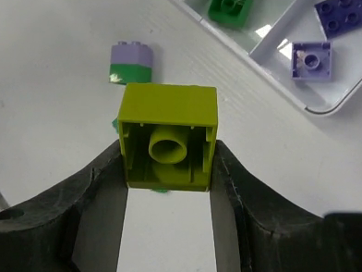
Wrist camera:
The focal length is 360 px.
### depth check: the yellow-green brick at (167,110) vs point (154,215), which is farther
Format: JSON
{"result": "point (154,215)"}

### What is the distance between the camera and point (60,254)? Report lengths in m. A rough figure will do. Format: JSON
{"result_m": 0.07}

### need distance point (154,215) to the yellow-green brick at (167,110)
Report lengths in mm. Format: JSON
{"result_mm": 282}

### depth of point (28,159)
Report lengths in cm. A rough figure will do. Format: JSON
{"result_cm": 45}

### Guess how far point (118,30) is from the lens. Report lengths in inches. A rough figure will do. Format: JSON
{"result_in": 15}

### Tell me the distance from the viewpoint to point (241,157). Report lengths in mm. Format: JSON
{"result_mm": 348}

